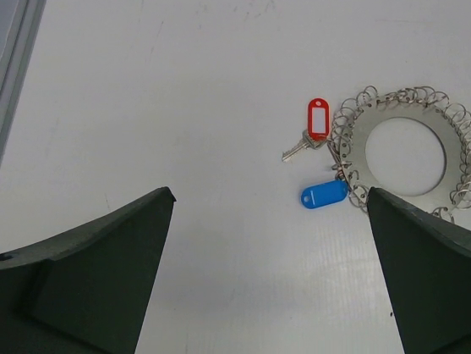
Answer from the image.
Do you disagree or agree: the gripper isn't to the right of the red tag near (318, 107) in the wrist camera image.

agree

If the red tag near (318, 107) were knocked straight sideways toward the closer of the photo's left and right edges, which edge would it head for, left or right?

right

